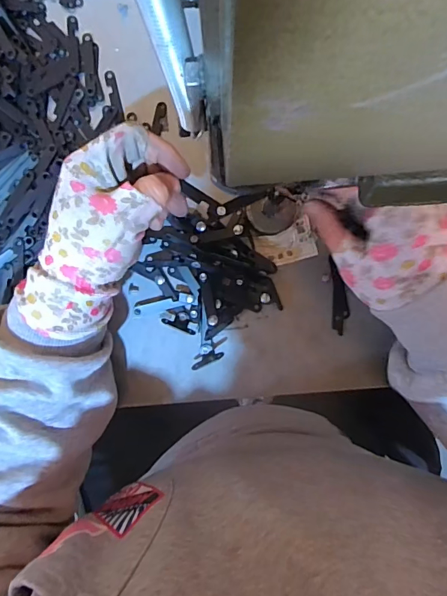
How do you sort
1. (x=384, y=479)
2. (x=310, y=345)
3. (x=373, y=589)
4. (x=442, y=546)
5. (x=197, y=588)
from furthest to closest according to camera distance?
1. (x=310, y=345)
2. (x=384, y=479)
3. (x=442, y=546)
4. (x=197, y=588)
5. (x=373, y=589)

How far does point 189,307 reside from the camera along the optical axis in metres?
0.364

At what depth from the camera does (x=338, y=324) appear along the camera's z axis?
0.364 meters

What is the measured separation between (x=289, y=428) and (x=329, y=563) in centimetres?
21.8

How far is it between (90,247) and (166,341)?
0.125m

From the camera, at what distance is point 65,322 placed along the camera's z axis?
0.937 feet

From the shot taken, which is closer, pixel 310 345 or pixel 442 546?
pixel 442 546

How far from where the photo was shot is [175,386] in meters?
0.364

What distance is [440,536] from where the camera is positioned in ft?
0.925

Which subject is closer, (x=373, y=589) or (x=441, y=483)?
(x=373, y=589)

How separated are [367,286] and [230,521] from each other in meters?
0.180

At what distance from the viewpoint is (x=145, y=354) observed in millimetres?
366

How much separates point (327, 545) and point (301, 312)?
0.567 ft

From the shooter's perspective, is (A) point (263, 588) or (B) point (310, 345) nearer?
(A) point (263, 588)

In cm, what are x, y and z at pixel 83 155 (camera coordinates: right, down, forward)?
(-8.7, -8.8, 27.1)

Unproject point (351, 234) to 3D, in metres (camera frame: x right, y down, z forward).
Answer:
(0.082, -0.041, 0.281)

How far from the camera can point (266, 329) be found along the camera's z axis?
366 millimetres

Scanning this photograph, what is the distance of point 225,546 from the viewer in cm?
28.3

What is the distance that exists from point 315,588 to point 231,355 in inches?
6.80

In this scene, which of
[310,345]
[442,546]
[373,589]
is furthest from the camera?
[310,345]

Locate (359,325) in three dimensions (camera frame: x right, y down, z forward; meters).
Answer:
(0.112, 0.022, 0.360)

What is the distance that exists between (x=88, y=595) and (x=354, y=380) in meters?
0.233

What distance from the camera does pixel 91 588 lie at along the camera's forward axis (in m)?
0.250
